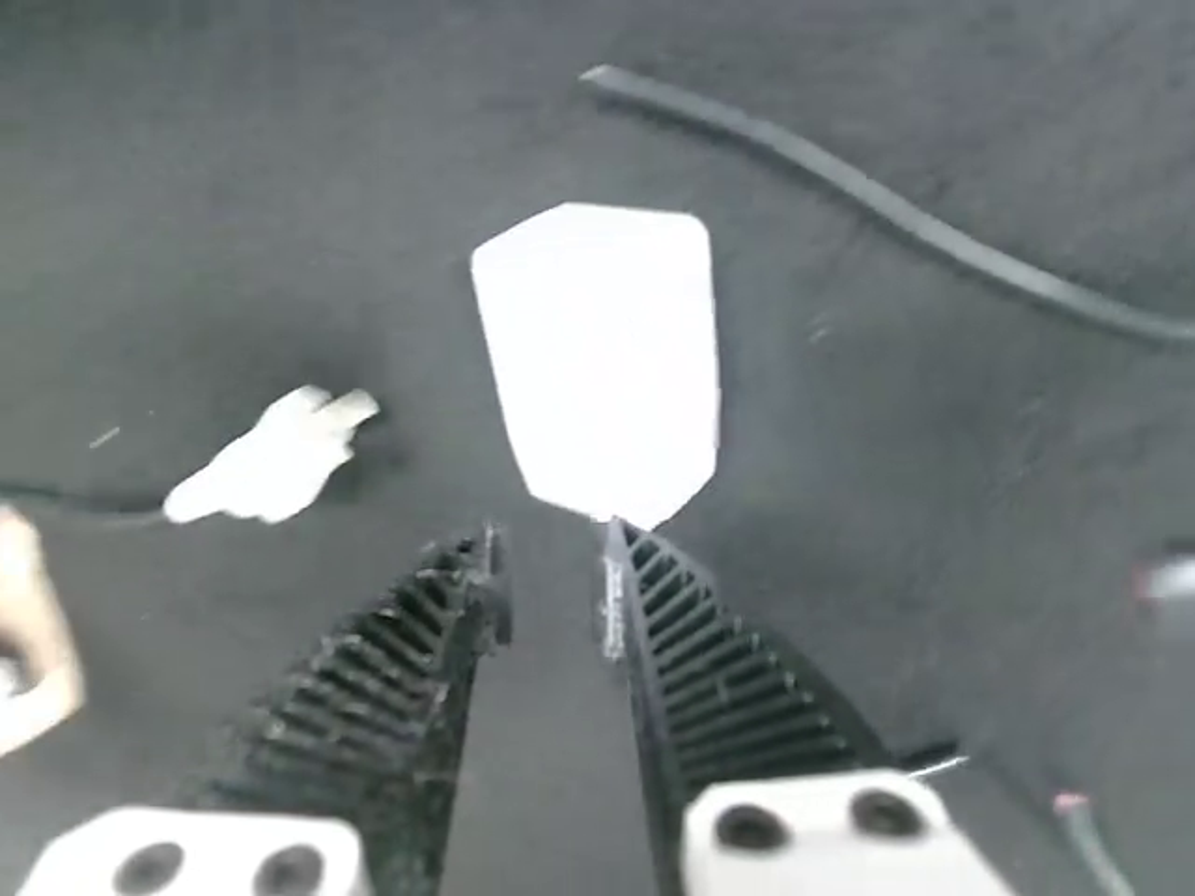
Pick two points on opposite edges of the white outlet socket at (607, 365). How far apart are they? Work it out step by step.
Actual size ≈ 4.2 cm
Endpoints: (494, 374), (716, 358)
Apparent size = √((716 − 494)² + (374 − 358)²) = 223 px
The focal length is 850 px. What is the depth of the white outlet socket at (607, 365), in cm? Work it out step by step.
Distance = focal length × actual size ÷ apparent size = 850 × 4.2 ÷ 223 = 16.0 cm
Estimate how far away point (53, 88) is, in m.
0.148
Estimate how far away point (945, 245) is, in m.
0.138
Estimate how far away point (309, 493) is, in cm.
18.2
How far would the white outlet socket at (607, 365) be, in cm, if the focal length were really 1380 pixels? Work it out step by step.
Distance = focal length × actual size ÷ apparent size = 1380 × 4.2 ÷ 223 = 26.0 cm
